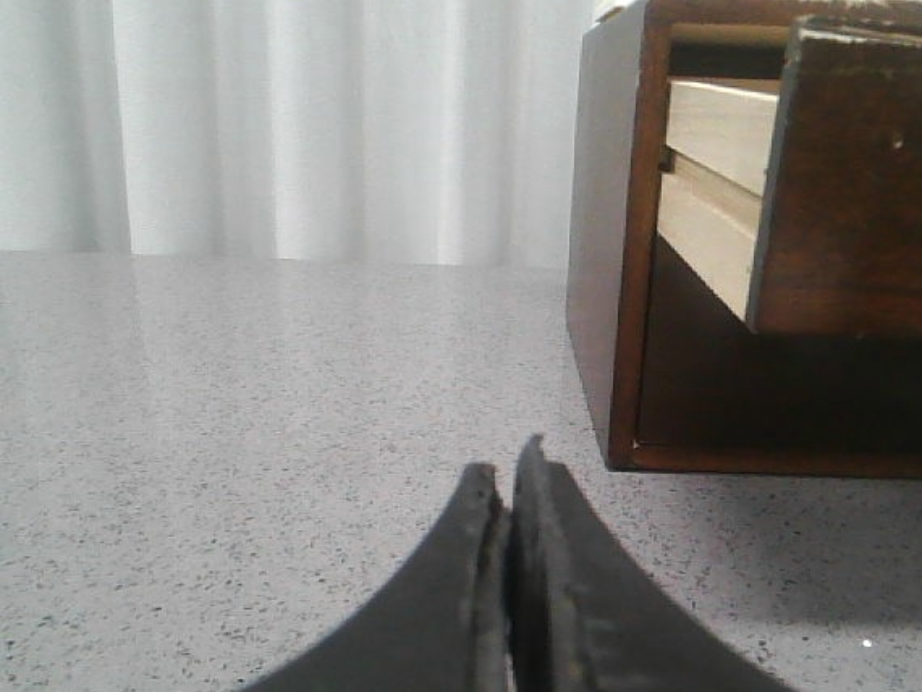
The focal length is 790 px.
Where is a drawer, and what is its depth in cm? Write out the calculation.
Location: (850, 196)
Endpoints: (844, 335), (853, 23)
Apparent size = √((853 − 844)² + (335 − 23)²) = 312 px
Actual size ≈ 7.8 cm
Distance from the camera = focal length × actual size / apparent size = 790 × 7.8 / 312 = 19.8 cm
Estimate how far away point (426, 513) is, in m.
0.335
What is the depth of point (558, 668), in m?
0.074
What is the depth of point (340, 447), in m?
0.393
